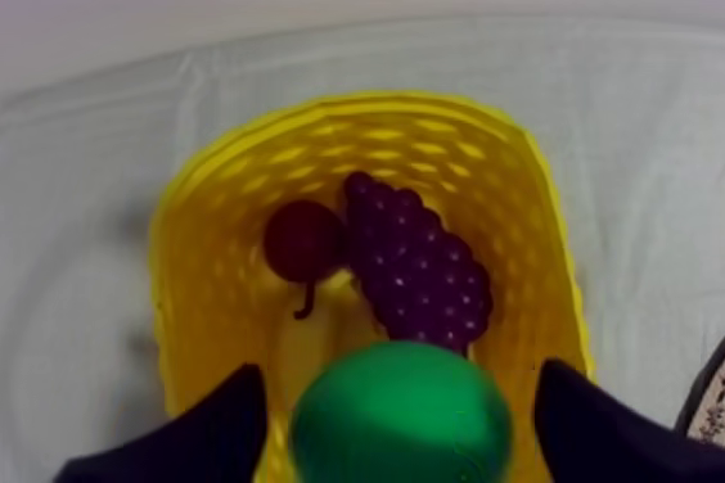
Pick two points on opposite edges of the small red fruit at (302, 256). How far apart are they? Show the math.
Physical size ≈ 4.9 cm
Endpoints: (275, 271), (344, 236)
Apparent size = sqrt((344 - 275)^2 + (271 - 236)^2) = 77 px
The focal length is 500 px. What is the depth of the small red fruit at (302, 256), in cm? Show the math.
Depth = focal length * physical size / apparent size = 500 * 4.9 / 77 = 31.8 cm
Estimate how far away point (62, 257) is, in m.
0.35
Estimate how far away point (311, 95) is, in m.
0.36
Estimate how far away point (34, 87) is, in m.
0.38
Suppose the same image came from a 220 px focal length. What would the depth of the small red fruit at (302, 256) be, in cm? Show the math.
Depth = focal length * physical size / apparent size = 220 * 4.9 / 77 = 14.0 cm
